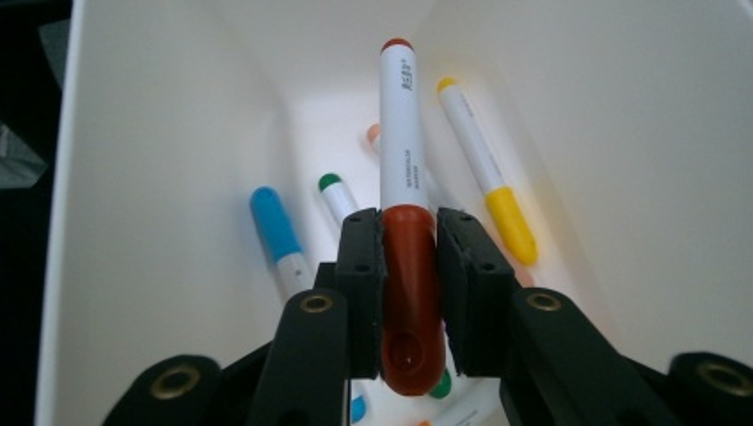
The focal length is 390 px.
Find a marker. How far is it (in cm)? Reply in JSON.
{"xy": [503, 208], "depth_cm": 22.2}
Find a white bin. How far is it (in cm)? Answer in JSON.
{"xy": [222, 87], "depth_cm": 20.7}
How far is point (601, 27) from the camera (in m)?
0.16
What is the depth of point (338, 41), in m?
0.23
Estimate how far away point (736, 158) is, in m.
0.12
